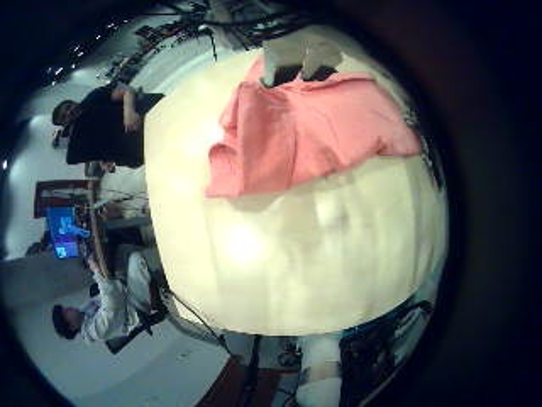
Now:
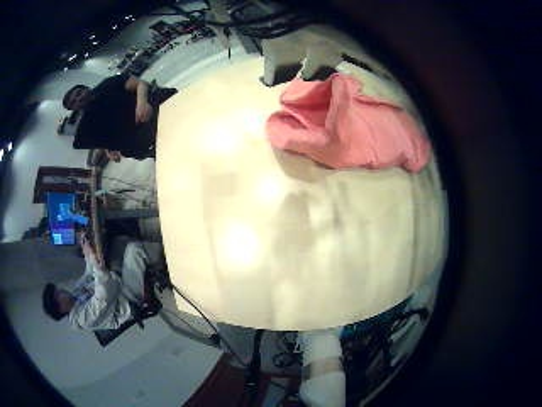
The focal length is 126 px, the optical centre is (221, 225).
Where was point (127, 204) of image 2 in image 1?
[127, 213]
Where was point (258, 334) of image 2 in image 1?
[259, 336]
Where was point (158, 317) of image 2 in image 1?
[166, 321]
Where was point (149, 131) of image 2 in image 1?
[140, 139]
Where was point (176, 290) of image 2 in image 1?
[176, 297]
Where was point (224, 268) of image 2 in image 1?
[219, 274]
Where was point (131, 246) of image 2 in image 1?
[134, 256]
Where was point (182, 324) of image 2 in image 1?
[190, 326]
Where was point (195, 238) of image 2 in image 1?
[189, 246]
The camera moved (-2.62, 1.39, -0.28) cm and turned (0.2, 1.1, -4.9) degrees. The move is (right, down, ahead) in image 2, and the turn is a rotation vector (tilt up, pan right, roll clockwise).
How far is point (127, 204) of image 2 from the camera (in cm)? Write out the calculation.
In image 1: (127, 213)
Lens distortion: too large to triangulate
Depth ≈ 184.2 cm
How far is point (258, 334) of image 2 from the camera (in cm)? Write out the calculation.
In image 1: (259, 336)
Lens distortion: too large to triangulate
Depth ≈ 26.1 cm
